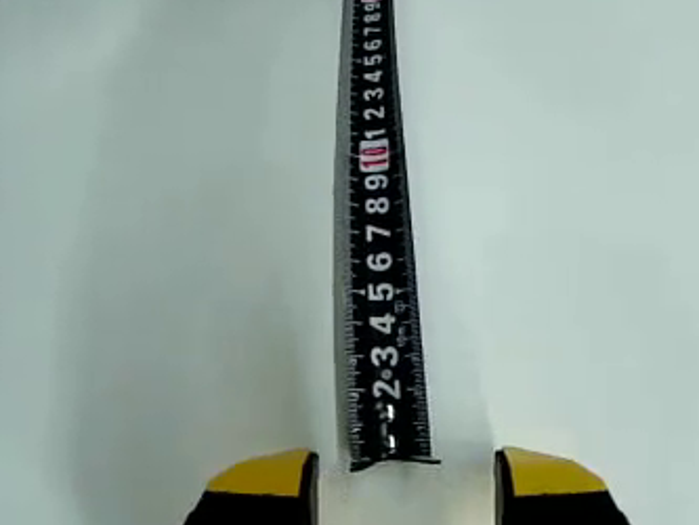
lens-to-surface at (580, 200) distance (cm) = 16
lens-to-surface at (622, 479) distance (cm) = 12
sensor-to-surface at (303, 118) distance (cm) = 17
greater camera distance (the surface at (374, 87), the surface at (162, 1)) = surface at (162, 1)
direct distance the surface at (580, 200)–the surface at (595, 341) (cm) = 6
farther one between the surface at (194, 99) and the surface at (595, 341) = surface at (194, 99)
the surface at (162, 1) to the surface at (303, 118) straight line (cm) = 13
